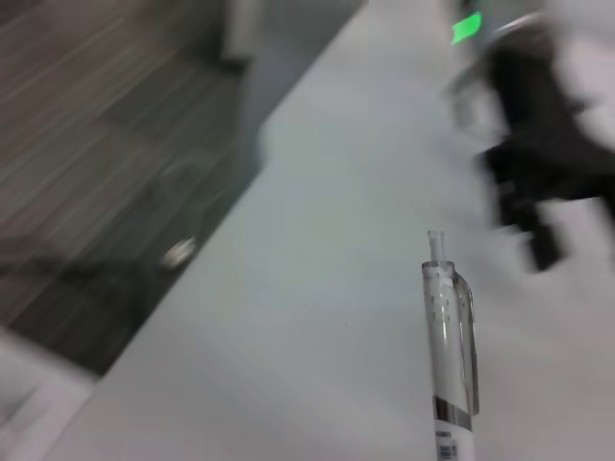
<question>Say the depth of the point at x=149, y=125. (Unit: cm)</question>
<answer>I'd estimate 167.1 centimetres.</answer>
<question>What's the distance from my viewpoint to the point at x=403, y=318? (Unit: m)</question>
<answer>It's roughly 0.397 metres from the lens.</answer>
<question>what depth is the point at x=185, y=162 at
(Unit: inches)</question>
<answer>63.0 inches or so.</answer>
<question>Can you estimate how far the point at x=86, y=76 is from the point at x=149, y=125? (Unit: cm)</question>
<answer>It's about 28.7 centimetres.</answer>
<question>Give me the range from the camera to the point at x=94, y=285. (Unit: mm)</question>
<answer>1286 millimetres from the camera.</answer>
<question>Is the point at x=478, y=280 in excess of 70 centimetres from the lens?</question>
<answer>No</answer>
